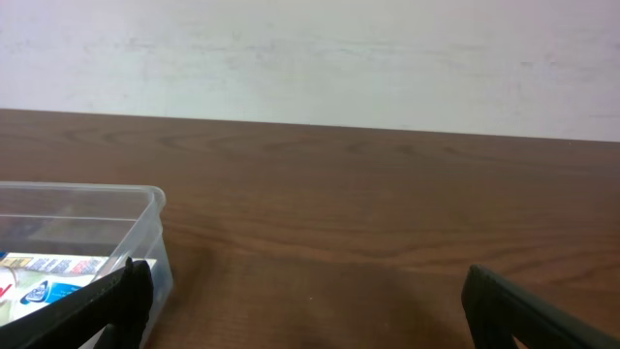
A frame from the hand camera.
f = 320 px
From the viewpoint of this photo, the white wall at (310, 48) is 21.1in away.
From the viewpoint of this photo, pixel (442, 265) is 12.3in away.
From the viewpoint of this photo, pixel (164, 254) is 10.7in away.
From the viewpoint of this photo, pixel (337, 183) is 17.3in away.
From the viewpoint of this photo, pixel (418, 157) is 19.7in away.
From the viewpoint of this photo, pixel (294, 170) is 18.5in away.
